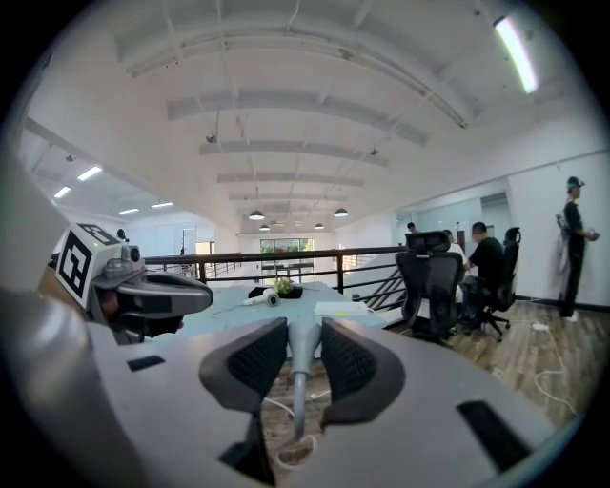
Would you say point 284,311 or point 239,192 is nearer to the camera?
point 284,311

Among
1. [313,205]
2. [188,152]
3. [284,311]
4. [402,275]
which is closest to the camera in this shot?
[284,311]

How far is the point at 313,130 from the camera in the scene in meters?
2.837

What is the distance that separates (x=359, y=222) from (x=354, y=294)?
12.594 feet

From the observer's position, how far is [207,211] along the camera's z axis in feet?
14.530

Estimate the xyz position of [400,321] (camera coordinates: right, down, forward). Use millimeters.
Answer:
(1213, 985, 1545)

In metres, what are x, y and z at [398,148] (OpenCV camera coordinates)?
(2.595, -2.766, 3.201)

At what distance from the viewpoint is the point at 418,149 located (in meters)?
2.828

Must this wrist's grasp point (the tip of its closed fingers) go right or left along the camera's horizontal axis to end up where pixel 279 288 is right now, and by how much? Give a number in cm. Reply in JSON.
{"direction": "left", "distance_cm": 16.7}

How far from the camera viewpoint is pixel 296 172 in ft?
14.598

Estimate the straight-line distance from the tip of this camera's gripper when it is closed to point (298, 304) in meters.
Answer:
0.670

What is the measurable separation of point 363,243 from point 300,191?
342.6 centimetres

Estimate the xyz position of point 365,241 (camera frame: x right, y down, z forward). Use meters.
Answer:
(2.415, -0.171, 5.704)

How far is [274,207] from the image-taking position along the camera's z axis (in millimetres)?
6408

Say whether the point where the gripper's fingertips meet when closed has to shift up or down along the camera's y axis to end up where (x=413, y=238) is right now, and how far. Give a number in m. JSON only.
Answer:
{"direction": "up", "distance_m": 0.104}

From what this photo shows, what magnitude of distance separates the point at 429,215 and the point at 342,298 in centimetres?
537.0

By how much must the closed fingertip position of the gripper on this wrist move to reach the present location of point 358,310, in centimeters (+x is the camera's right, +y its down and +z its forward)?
(22.5, 21.9, 45.1)

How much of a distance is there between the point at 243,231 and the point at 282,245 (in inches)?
81.17

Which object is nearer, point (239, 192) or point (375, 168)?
point (375, 168)

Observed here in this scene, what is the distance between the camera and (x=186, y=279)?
0.158m

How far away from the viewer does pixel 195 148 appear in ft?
9.043

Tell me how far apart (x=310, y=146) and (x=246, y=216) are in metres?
4.569

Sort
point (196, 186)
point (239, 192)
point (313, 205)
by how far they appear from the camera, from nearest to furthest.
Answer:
point (196, 186) < point (239, 192) < point (313, 205)

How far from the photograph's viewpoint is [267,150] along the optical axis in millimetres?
3195

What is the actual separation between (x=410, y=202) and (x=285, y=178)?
158.77 inches

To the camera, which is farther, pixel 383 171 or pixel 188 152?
pixel 383 171

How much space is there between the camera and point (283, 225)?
21.973 ft
